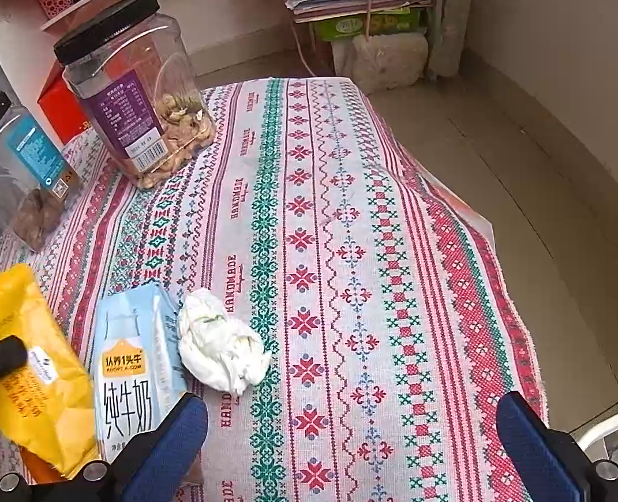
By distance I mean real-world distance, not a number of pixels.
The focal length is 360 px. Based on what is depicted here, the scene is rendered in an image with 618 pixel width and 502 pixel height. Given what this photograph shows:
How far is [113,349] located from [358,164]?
0.669 ft

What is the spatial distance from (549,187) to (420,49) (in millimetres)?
430

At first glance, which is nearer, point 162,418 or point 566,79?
point 162,418

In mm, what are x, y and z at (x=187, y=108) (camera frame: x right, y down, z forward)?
(-110, -128, 285)

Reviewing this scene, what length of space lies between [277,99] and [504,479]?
0.363 meters

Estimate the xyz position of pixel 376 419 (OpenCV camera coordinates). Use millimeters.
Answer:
(33, 84, 162)

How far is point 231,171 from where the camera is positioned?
0.930ft

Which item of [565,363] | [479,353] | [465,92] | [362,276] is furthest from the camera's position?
[465,92]

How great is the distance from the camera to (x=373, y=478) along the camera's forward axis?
0.475ft

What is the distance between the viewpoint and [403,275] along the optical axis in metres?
0.208

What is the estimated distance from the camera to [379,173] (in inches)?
10.00

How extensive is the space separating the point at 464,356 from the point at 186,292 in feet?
0.590

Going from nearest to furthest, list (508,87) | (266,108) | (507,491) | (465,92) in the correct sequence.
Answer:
1. (507,491)
2. (266,108)
3. (508,87)
4. (465,92)

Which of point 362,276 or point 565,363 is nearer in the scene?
point 362,276

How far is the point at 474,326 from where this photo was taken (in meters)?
0.181

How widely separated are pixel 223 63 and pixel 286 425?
1.156 m

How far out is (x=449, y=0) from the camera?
59.8 cm

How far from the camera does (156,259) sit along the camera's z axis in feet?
0.826

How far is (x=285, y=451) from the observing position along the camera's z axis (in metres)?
0.158

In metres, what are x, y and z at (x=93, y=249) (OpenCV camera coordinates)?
(-0.193, -0.008, 0.275)

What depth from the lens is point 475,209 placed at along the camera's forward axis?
21.70 inches

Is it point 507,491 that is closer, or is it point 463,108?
point 507,491

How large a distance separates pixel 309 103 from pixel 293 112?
0.023 m
